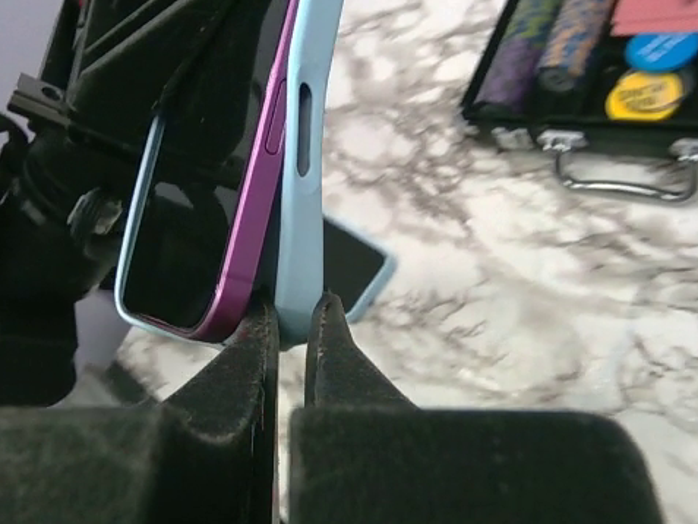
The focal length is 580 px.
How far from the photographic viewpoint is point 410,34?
0.648 meters

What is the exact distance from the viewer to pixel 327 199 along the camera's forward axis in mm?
608

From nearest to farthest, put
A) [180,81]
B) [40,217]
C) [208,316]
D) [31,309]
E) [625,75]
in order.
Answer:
1. [208,316]
2. [180,81]
3. [40,217]
4. [31,309]
5. [625,75]

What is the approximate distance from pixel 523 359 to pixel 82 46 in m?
0.353

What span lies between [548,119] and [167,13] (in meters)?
0.368

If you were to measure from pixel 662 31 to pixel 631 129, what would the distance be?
0.098 meters

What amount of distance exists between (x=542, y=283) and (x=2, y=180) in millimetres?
362

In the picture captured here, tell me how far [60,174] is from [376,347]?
343 millimetres

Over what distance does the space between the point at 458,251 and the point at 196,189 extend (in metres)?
0.353

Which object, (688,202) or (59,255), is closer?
(59,255)

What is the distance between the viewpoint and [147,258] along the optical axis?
0.160 metres

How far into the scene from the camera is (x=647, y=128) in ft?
1.325

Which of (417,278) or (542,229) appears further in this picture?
(417,278)

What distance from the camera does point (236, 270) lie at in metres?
0.134

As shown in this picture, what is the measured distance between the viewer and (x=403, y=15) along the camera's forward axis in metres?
0.670

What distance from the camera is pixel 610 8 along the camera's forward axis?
47.6 cm

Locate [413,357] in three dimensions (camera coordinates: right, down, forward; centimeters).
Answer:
(5.2, 7.8, 47.4)

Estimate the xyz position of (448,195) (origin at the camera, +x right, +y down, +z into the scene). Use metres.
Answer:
(0.090, -0.061, 0.523)

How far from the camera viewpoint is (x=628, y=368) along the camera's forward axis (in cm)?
38.5

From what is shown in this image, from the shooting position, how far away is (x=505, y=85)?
0.481 metres

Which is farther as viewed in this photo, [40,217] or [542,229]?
[542,229]

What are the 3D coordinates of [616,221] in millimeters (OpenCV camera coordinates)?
(197, -30, 428)

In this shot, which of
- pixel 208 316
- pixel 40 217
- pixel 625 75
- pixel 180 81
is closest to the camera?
pixel 208 316
